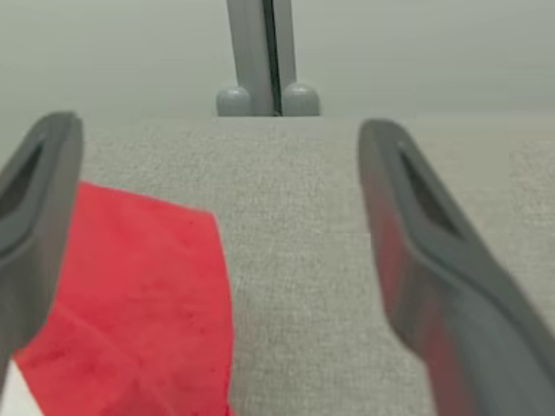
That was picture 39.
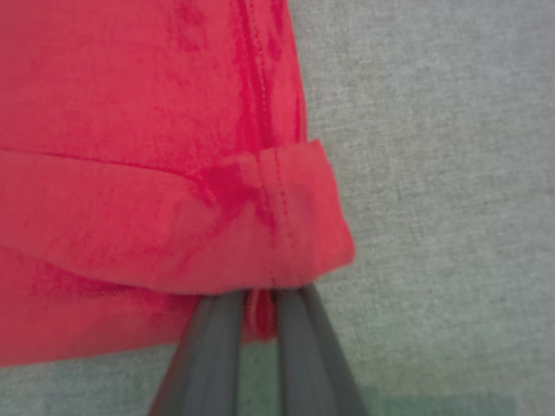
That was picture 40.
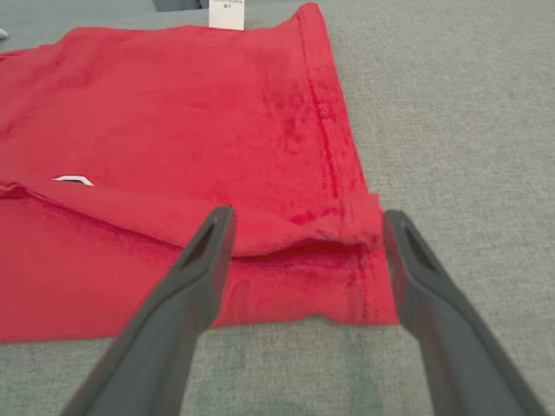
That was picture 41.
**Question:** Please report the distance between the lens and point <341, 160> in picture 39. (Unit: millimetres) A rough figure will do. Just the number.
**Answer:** 396

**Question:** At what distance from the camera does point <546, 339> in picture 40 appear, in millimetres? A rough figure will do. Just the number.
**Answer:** 96

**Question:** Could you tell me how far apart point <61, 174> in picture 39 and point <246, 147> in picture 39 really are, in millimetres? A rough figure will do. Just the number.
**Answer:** 329

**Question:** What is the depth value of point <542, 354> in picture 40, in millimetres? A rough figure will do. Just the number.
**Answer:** 96

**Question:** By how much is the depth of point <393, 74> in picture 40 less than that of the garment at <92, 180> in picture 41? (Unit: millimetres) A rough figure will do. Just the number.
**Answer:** 104

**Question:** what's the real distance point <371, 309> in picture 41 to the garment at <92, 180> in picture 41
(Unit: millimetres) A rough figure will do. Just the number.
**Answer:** 159

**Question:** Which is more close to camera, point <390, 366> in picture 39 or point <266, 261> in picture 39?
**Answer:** point <390, 366> in picture 39

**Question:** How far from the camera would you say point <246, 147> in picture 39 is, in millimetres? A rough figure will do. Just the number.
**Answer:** 419

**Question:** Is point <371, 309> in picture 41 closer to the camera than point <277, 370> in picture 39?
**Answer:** Yes

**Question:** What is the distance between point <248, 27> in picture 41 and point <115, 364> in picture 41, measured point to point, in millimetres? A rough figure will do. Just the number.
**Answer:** 274

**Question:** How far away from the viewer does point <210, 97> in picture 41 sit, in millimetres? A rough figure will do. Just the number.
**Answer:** 235

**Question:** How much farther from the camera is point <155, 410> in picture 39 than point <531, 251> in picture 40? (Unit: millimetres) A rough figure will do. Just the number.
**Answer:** 91

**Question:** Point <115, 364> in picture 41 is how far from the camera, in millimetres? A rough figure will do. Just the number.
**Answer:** 65

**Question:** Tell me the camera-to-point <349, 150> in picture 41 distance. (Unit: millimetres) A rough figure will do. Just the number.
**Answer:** 198

